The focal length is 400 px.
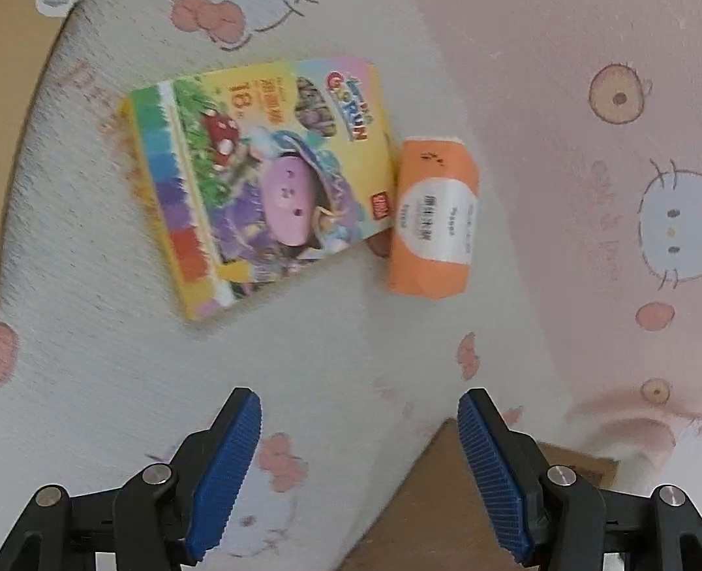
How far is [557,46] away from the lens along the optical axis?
0.30 m

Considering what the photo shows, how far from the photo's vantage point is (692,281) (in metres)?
0.41

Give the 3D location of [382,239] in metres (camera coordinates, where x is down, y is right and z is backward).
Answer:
(-0.036, 0.024, -0.312)

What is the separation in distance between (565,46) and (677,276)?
347mm

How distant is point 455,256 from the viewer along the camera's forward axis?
26.6 cm

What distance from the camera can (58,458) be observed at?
15.9 cm

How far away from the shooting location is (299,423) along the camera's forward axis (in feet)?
0.91

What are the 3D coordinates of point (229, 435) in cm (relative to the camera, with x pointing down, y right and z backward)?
(3.7, -3.0, -9.2)

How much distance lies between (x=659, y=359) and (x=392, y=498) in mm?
534

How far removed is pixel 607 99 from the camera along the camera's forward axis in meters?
0.31

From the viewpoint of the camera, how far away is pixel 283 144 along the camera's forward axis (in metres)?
0.23

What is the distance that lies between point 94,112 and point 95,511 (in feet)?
0.60

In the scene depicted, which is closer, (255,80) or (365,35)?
(255,80)

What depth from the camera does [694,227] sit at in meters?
0.36

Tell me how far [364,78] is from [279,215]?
12.1cm

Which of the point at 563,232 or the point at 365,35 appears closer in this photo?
the point at 365,35

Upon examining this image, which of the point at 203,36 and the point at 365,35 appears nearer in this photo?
the point at 203,36
